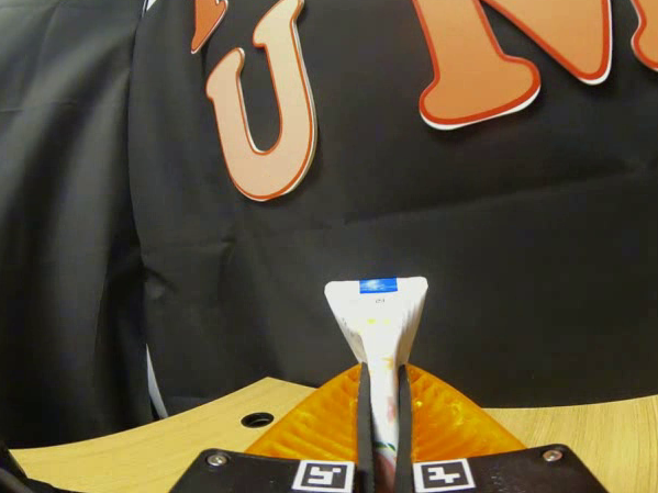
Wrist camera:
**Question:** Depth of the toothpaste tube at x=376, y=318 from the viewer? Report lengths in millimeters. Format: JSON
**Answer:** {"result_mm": 144}

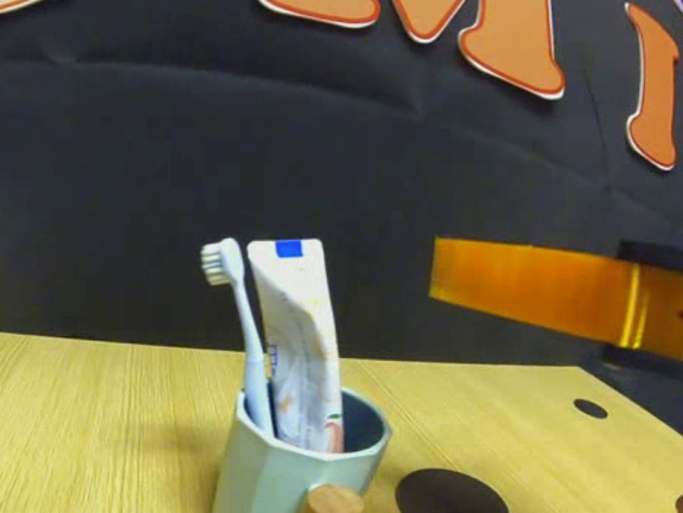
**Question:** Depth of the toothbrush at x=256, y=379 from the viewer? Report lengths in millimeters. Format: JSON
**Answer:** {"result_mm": 184}

